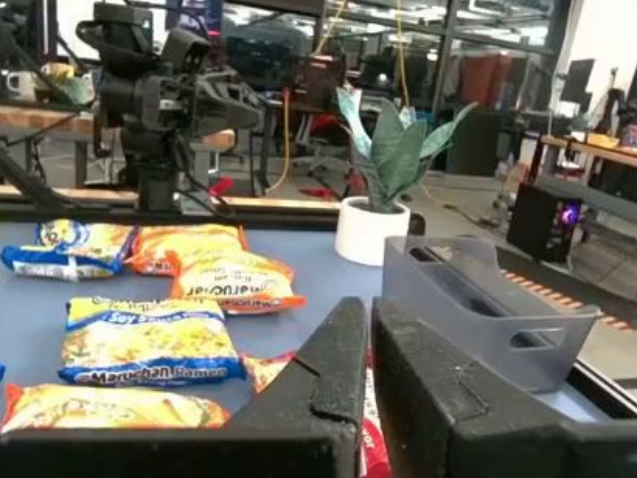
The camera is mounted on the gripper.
**Question:** After a horizontal flip of this photo, the gripper would be on which side of the orange packet located at (233,278): left or right?
**Answer:** left

**Question:** If the yellow-and-blue noodle packet located at (154,343) were removed, would the number of items to the right of the gripper, from the camera's view, go down?
**Answer:** no

